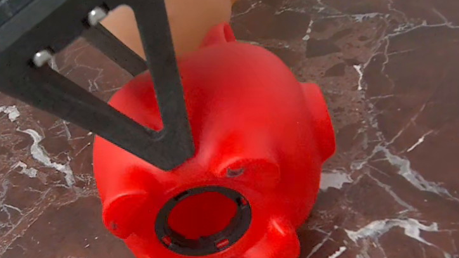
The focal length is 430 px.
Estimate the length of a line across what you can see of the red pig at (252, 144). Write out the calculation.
Actual size ≈ 11.8 cm
Edges: (134, 256), (316, 84)
Size in the image = √((316 − 134)² + (256 − 84)²) = 250 px
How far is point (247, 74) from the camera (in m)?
0.195
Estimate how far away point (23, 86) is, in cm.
13.6
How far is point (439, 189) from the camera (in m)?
0.225
